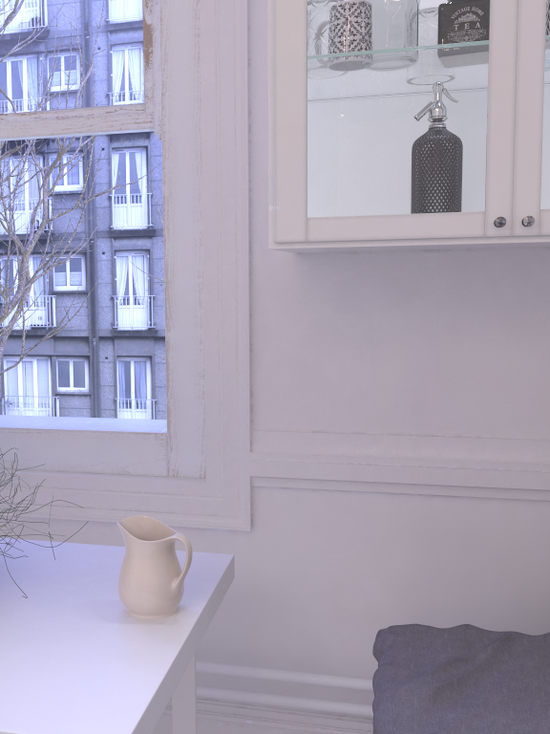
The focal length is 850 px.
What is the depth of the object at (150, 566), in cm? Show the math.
Endpoints: (149, 516), (149, 617)
Physical size ≈ 17.3 cm
Size in the image = 617 - 516 = 101 px
Distance from the camera = focal length × physical size / size in the image = 850 × 17.3 / 101 = 145.6 cm
